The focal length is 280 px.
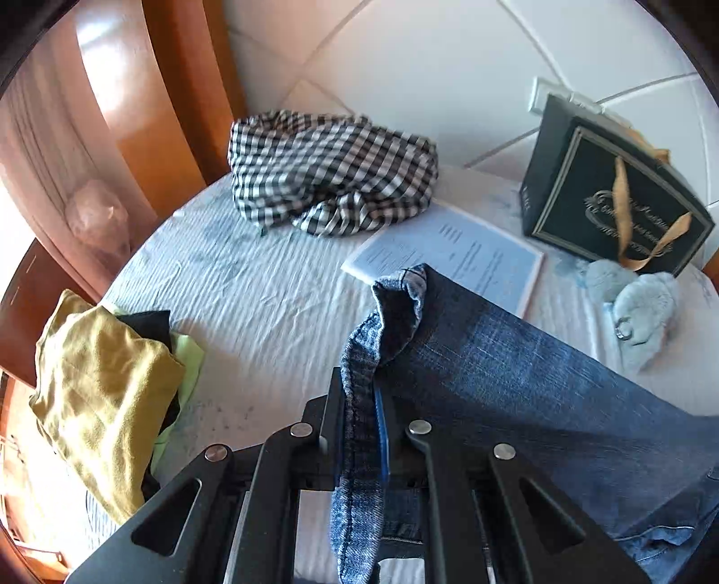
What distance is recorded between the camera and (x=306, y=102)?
501 mm

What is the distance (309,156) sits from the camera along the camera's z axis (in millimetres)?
297

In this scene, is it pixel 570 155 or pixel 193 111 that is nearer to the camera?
pixel 570 155

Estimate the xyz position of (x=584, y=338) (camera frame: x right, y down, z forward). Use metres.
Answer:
(0.251, 0.037, 0.228)

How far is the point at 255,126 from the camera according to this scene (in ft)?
1.087

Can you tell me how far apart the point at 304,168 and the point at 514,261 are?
0.873 feet

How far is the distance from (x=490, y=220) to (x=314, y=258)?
0.232 m

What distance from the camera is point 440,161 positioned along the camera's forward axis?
558 mm

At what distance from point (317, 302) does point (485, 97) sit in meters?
0.526

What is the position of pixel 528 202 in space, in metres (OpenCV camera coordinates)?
(0.228, -0.136, 0.300)

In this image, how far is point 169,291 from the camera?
299 mm

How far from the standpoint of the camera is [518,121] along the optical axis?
411 mm

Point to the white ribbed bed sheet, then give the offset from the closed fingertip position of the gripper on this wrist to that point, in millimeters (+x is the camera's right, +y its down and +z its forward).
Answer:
[269, 305], offset (-90, -34, 145)

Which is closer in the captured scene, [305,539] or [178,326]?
[305,539]

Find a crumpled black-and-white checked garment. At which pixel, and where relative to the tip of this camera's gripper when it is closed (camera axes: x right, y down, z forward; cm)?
(332, 175), offset (-2.8, -18.3, 16.2)

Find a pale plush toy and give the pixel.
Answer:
[637,300]

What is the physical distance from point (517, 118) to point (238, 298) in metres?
0.612

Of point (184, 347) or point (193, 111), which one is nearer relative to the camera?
point (184, 347)

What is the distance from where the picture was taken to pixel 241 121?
0.337 meters

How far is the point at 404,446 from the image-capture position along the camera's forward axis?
0.071 m
